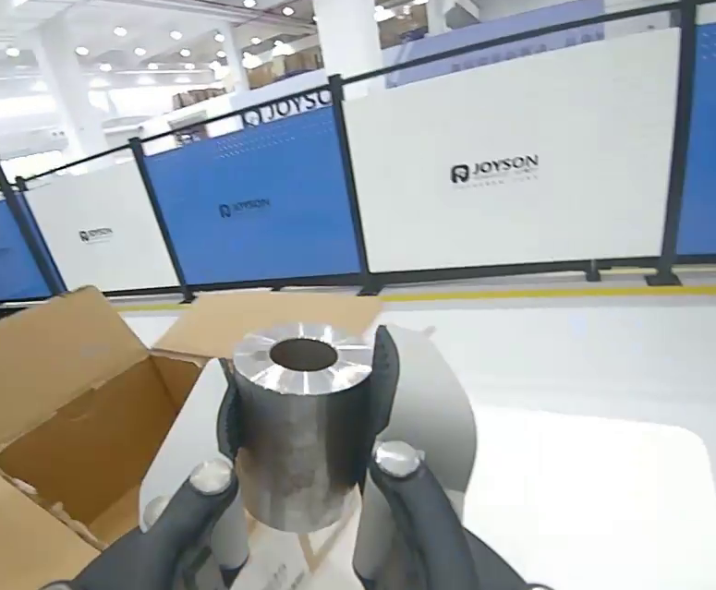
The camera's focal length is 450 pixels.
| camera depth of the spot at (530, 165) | 2.3 m |
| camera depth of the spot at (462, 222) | 2.5 m |
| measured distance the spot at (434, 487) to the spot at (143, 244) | 3.6 m |
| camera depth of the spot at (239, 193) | 2.9 m |
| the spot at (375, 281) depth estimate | 2.8 m |
